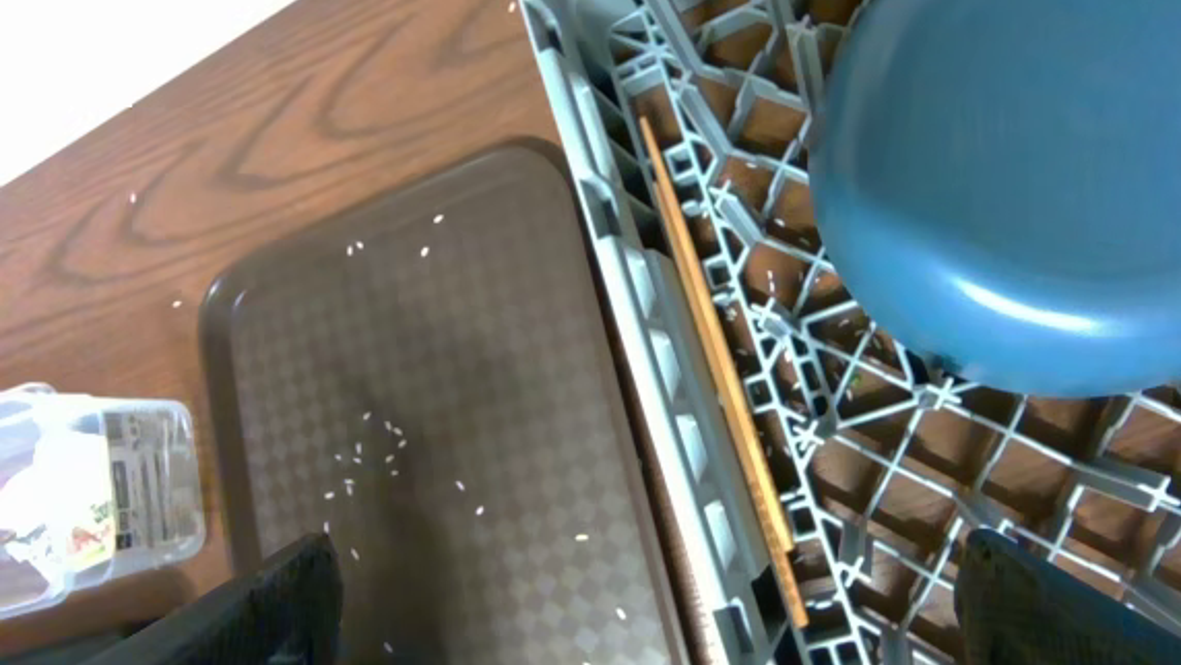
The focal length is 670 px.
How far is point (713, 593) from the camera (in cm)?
25.9
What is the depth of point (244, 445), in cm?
46.5
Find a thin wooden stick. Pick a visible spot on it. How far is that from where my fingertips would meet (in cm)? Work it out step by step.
Where the fingertips would meet: at (653, 589), depth ≈ 9.5 cm
Thin wooden stick: at (773, 523), depth ≈ 32.4 cm
Forward = object depth − fingertip depth = 32.4 − 9.5 = 22.9 cm
Right of the fingertips ≈ 5.8 cm
Down from the fingertips ≈ 5.2 cm
Total distance = √(forward² + right² + down²) = √(22.9² + 5.8² + 5.2²) = 24.2 cm
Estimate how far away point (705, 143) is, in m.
0.343
